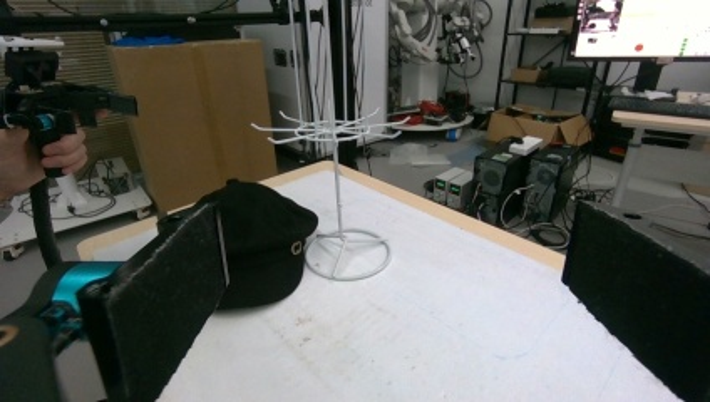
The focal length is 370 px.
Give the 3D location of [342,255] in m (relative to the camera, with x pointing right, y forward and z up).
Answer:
(-0.019, 0.583, -0.088)

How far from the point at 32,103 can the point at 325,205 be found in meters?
0.47

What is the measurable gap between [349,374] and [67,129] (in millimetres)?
438

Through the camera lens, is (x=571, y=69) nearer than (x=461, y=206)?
No

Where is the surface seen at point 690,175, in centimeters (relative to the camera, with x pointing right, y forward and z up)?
(201.7, 216.8, 15.3)

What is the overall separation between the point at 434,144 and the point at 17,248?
295.8cm

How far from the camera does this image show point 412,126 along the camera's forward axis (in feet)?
11.17

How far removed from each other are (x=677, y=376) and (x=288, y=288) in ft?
1.55

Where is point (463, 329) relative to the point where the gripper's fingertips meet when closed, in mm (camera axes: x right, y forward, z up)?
(121, 322, -147)

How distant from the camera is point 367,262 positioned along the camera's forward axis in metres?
0.56

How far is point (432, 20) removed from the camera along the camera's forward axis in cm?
325.0

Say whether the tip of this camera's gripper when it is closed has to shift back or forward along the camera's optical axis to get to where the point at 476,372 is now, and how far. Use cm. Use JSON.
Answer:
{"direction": "forward", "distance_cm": 26.9}

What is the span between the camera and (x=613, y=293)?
0.237ft

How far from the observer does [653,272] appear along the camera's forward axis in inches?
2.51

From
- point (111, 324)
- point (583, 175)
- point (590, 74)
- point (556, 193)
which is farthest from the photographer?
point (590, 74)

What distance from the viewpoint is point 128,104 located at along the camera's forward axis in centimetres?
46.6

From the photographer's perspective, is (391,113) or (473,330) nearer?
(473,330)

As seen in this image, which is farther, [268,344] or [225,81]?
[225,81]

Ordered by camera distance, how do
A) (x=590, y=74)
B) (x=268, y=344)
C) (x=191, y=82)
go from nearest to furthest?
1. (x=268, y=344)
2. (x=191, y=82)
3. (x=590, y=74)

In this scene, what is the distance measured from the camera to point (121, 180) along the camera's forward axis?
2.37 meters

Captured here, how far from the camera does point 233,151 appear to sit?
228.9 cm

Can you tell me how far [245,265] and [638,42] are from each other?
181.6 centimetres

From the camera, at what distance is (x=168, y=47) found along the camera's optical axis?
1.88 meters

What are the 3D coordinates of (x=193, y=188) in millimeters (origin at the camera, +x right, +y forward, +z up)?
(-985, 2223, 74)

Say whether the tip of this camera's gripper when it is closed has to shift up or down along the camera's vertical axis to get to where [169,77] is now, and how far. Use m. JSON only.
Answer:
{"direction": "up", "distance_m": 0.662}

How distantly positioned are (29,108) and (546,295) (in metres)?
0.66

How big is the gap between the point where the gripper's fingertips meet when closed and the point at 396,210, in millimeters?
604
